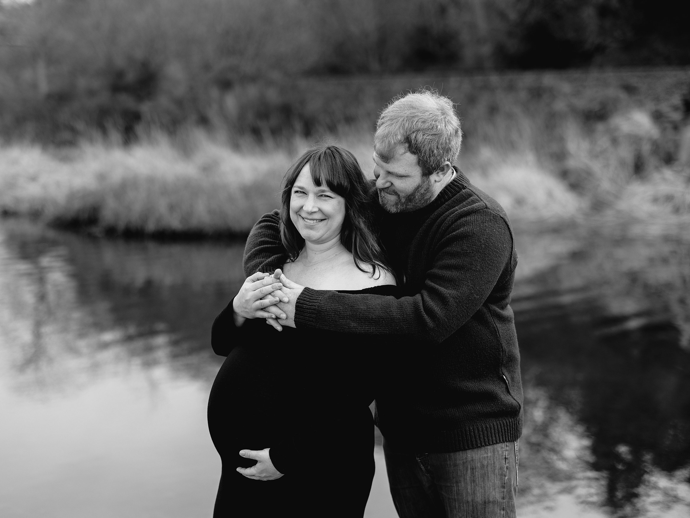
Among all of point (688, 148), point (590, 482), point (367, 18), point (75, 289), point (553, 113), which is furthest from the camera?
point (367, 18)

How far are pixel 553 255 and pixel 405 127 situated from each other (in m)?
7.13

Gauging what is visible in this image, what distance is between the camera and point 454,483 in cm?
229

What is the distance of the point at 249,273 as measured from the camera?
254 cm

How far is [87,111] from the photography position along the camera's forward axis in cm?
2131

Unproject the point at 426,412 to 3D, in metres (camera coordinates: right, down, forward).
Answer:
(0.26, 0.48, 2.28)

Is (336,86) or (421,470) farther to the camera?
(336,86)

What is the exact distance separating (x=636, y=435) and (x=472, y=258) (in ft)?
8.69

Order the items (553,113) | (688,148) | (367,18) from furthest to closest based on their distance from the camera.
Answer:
(367,18), (553,113), (688,148)

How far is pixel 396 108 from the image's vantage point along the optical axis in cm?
218

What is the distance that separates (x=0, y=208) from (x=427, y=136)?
45.5 feet

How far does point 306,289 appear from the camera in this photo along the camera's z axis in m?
2.21

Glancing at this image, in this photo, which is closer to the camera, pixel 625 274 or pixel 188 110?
pixel 625 274

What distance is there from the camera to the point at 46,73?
25307 millimetres

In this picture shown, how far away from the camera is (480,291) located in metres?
2.12

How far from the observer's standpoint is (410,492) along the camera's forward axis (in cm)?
248

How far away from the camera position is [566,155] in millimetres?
13020

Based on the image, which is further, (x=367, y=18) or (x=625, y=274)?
(x=367, y=18)

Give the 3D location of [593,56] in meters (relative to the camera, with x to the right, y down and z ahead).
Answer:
(6.75, -5.51, 19.65)

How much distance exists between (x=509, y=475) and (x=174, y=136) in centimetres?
1677

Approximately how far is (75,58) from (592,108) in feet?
58.1

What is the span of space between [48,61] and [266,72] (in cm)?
928

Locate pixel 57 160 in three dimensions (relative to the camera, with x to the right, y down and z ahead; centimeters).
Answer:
(-707, -242, 1755)
